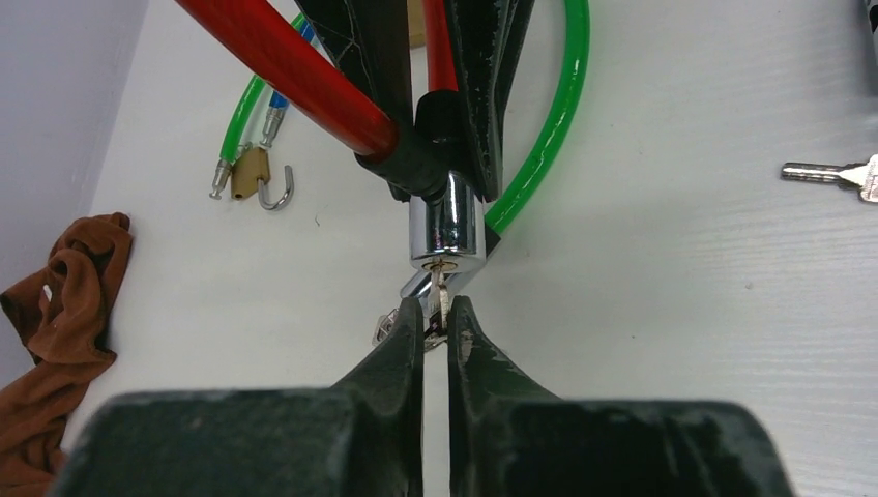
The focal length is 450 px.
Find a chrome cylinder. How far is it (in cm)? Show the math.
Position in the image: (446, 222)
Edge pixels: (445, 192), (448, 273)
Size in the image = sqrt((448 - 445)**2 + (273 - 192)**2) = 81 px
Physical size ~ 2.5 cm
Distance from the camera = focal length * physical size / size in the image = 450 * 2.5 / 81 = 13.9 cm
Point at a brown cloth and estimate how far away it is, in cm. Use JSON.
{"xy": [59, 325], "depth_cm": 41.6}
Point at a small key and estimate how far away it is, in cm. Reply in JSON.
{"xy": [854, 176], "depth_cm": 16.4}
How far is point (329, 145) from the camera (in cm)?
32.8
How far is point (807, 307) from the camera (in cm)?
16.4
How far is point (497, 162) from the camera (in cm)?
13.9
